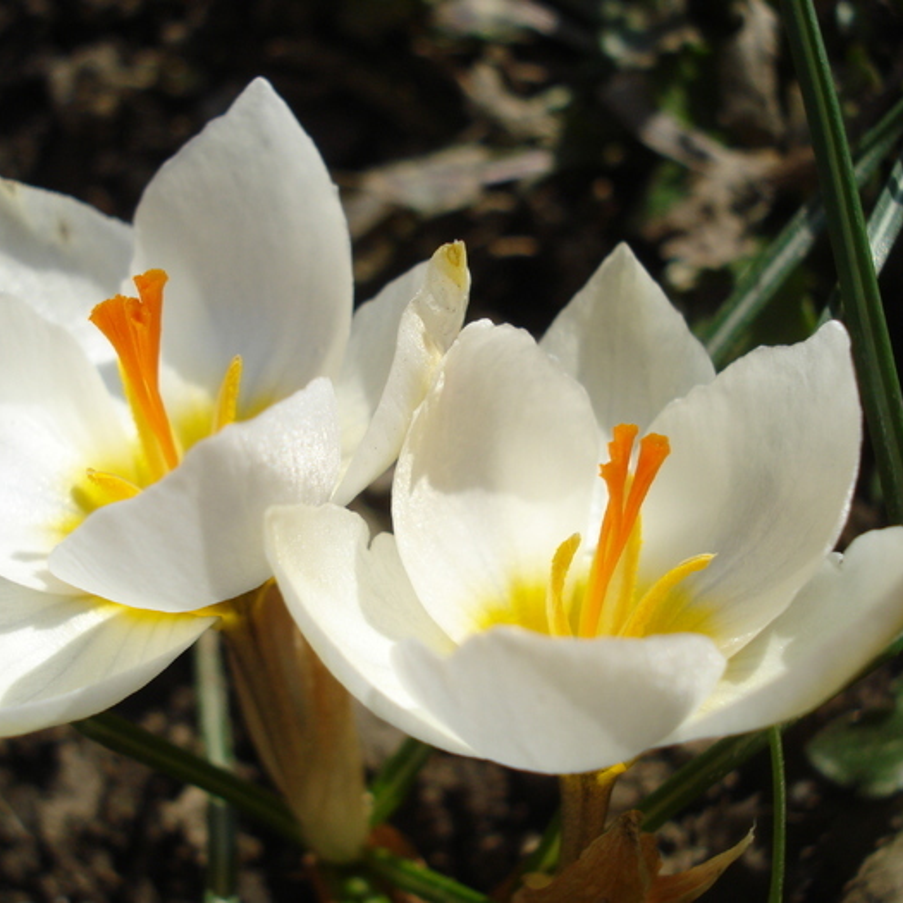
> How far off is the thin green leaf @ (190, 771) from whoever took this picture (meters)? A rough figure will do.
0.15 m.
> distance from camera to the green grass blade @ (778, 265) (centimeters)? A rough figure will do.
15 cm.
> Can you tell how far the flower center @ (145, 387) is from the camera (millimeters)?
144 mm.
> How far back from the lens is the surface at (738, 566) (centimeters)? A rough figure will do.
13 cm.
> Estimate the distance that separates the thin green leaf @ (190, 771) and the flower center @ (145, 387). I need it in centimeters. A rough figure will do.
3 cm.
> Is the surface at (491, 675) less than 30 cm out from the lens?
Yes.
